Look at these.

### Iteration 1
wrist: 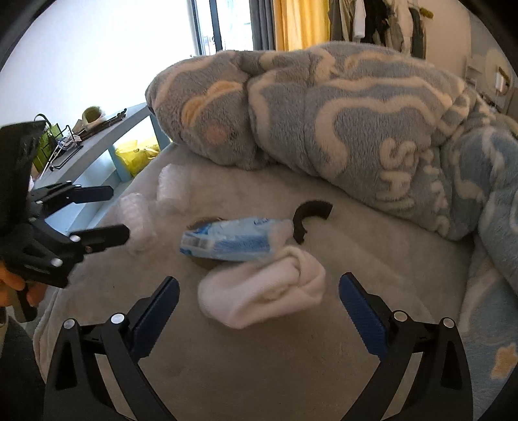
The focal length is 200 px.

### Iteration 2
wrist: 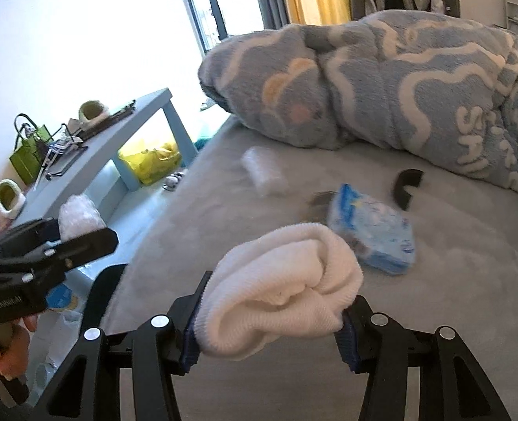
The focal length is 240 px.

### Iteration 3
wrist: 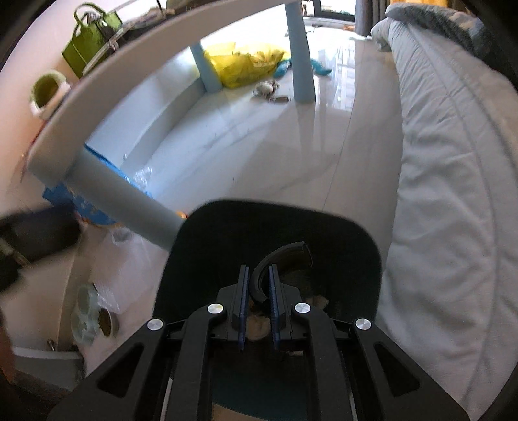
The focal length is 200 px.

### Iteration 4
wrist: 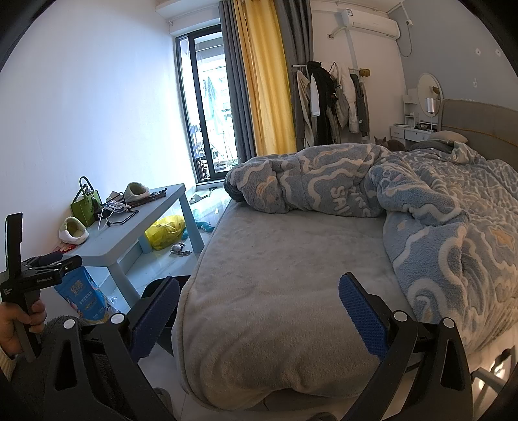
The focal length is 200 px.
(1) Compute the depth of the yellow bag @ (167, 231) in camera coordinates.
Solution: It's 1.362 metres away.
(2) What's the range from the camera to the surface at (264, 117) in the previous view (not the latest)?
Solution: 0.652 metres from the camera.
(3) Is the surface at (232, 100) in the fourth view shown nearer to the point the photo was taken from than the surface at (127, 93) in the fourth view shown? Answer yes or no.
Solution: no
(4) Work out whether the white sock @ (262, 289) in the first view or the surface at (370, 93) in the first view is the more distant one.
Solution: Probably the surface at (370, 93) in the first view.
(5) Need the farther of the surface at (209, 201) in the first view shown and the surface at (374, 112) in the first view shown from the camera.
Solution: The surface at (209, 201) in the first view shown is more distant.
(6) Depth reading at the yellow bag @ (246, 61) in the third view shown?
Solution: The camera is 0.673 metres from the yellow bag @ (246, 61) in the third view shown.
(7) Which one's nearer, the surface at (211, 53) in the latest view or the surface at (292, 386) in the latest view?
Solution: The surface at (292, 386) in the latest view, I think.
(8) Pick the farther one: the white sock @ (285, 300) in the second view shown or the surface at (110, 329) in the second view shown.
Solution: The more distant is the surface at (110, 329) in the second view shown.
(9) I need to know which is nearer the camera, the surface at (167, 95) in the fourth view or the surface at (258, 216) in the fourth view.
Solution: The surface at (258, 216) in the fourth view is closest.
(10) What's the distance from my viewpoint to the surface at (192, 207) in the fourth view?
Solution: Its depth is about 2.009 metres.
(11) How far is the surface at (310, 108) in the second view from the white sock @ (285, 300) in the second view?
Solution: About 0.233 metres.
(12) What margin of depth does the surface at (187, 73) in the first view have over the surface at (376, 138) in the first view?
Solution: 0.024 metres, approximately.
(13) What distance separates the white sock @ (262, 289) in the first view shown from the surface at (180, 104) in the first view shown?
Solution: About 0.216 metres apart.
